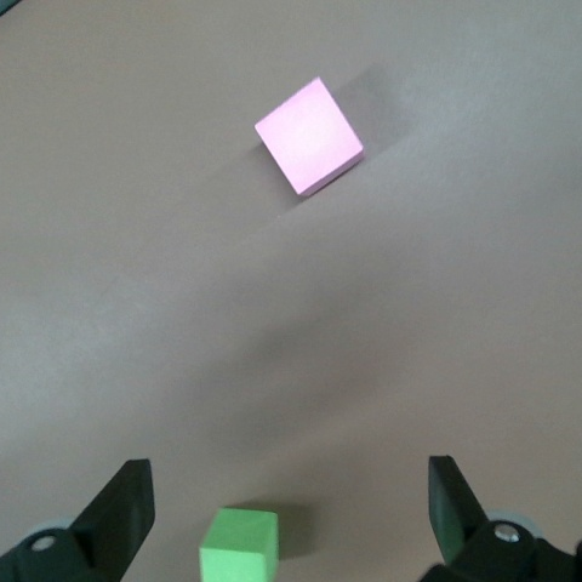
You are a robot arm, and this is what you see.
Prompt: Do we move right or left to line up with the green block near (x=238, y=551)?
[a] left
[b] right
Response: a

Prompt: How far is it, along the gripper's heading, from the fingertips to the pink block near (x=313, y=144)?
[a] 112 millimeters
[b] 615 millimeters
[c] 349 millimeters
[d] 198 millimeters
Response: d

Prompt: For the green block near (x=238, y=551), give the up-or-down offset from the gripper's boresight in the wrist image.
[a] up by 204 millimeters
[b] down by 204 millimeters
Response: b

Prompt: L/R offset to the pink block near (x=313, y=144) from the tips in millimeters?
Response: Right by 6 millimeters.

Prompt: How deep is the green block near (x=238, y=551) relative to the fingertips, in the gripper's pointing direction?
[a] 238 millimeters
[b] 523 millimeters
Response: a

Prompt: What vertical correction in the tool frame aligns the tool tip with the pink block near (x=313, y=144)?
[a] up by 146 millimeters
[b] down by 146 millimeters
Response: a

